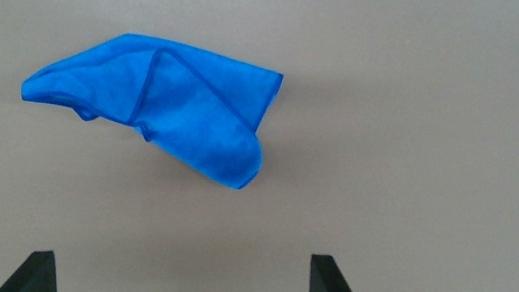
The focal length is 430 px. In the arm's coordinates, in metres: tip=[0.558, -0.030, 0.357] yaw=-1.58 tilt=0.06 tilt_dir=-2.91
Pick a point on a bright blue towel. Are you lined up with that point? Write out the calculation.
Bright blue towel: pixel (198, 103)
Going straight down, the gripper lands at: (198, 105)
Error right in the picture ≈ 0.000 m
Error up in the picture ≈ 0.002 m
Picture right, in the arm's axes = (cos(yaw), sin(yaw)) = (cos(-1.58), sin(-1.58)) = (-0.009, -1.000)
Picture up, in the arm's axes = (-sin(yaw), cos(yaw)) = (1.000, -0.009)
Move = error right × picture right + error up × picture up = 0.000 × (-0.009, -1.000) + 0.002 × (1.000, -0.009) = (0.002, 0.000) m
Goal = tip + move = (0.558, -0.030) + (0.002, 0.000) = (0.560, -0.030) m
Distance to move = √(0.002² + 0.000²) = 0.002 m
Lined up (within 0.02 m)? 0.002 < 0.02, so yes
